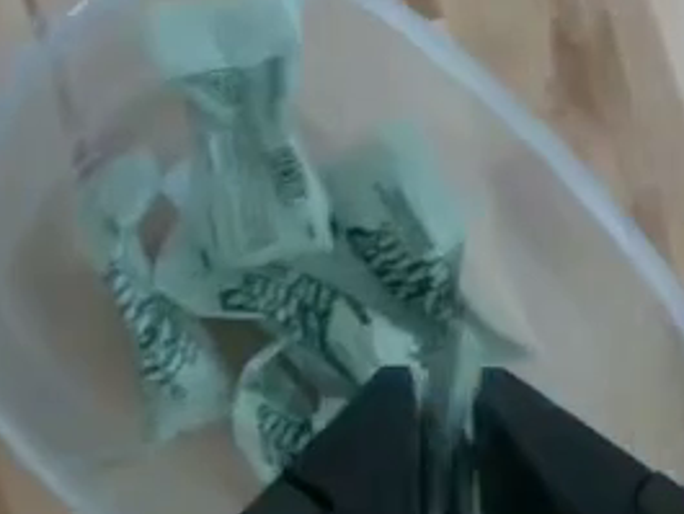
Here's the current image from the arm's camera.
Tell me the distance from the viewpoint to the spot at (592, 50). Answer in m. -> 0.204 m
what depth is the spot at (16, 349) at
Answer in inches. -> 6.7 in
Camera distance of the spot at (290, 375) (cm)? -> 16.8 cm
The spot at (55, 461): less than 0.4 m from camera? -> yep
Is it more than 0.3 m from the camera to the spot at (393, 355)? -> nope
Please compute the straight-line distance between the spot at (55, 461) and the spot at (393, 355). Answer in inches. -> 2.8 in
